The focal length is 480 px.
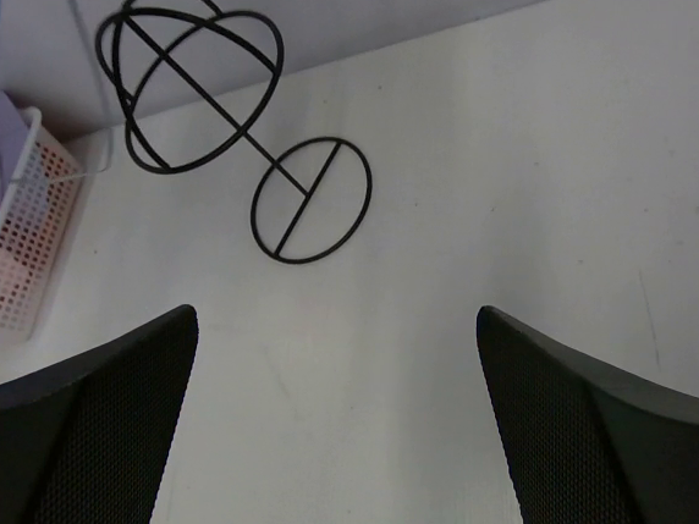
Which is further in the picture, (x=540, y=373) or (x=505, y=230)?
(x=505, y=230)

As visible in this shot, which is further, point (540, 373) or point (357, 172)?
point (357, 172)

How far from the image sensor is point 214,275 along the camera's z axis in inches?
20.56

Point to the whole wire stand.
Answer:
(202, 97)

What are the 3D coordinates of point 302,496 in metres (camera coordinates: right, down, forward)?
(-0.039, 0.193, 0.393)

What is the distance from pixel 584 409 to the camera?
0.278 feet

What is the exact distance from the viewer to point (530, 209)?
385mm

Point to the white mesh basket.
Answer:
[16,232]

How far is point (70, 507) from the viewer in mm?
80

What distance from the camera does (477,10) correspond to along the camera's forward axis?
483mm

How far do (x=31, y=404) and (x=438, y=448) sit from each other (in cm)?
32.8

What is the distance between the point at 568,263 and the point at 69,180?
2.197 ft

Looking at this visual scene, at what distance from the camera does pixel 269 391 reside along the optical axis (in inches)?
17.34

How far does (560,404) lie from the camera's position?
9.4 cm

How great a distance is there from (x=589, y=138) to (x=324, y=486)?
1.158ft

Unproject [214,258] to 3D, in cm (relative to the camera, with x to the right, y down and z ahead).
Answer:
(-15.1, -0.4, 53.1)

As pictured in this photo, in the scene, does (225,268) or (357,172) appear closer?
(357,172)

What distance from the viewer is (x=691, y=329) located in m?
0.31

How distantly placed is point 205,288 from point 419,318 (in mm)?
249
